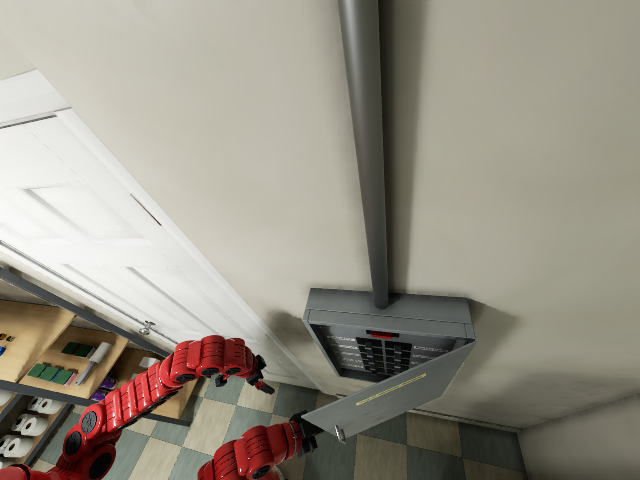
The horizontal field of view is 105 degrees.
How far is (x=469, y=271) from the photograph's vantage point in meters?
0.467

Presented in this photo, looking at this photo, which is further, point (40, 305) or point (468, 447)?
point (468, 447)

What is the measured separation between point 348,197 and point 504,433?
76.26 inches

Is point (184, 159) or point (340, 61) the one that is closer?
point (340, 61)

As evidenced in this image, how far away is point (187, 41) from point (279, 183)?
19.6cm

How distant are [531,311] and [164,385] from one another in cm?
86.4

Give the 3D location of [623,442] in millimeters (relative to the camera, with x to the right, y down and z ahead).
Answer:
(956, 638, 777)

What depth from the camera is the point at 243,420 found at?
71.18 inches

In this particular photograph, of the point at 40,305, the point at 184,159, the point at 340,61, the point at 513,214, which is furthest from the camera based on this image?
the point at 40,305

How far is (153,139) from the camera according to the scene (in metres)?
0.380

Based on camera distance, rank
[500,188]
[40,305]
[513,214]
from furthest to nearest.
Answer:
[40,305], [513,214], [500,188]

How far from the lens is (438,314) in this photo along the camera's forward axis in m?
0.521

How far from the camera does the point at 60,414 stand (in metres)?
2.029

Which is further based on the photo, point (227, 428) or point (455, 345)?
point (227, 428)

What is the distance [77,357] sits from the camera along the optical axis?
57.23 inches

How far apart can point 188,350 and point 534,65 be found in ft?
2.562

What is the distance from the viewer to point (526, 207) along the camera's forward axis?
342 millimetres

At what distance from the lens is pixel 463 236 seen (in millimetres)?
405

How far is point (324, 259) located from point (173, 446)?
7.255 feet

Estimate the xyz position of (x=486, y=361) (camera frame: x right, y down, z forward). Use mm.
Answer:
(523, 382, 775)

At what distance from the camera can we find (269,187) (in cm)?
40.7

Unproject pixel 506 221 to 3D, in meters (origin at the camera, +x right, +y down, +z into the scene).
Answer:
(0.277, -0.027, 0.366)

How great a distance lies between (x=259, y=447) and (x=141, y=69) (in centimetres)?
70.0
